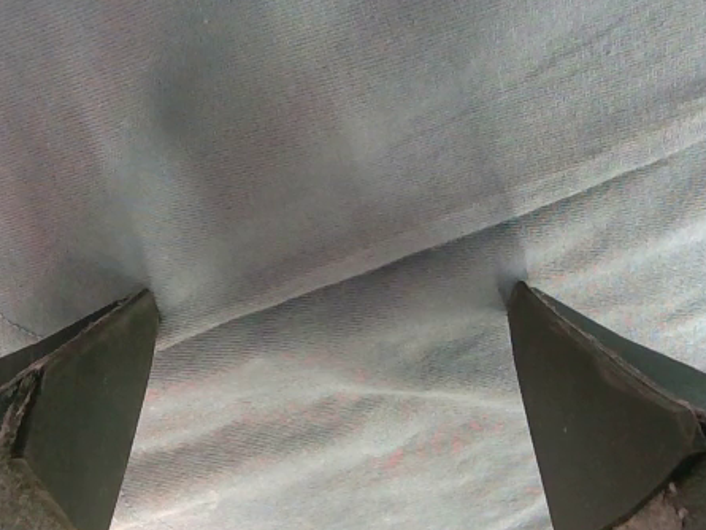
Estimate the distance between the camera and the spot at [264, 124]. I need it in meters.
0.130
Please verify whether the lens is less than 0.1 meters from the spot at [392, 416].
no
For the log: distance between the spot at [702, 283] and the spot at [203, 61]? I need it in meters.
0.132
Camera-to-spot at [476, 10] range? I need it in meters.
0.117
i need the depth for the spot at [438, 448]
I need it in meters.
0.193
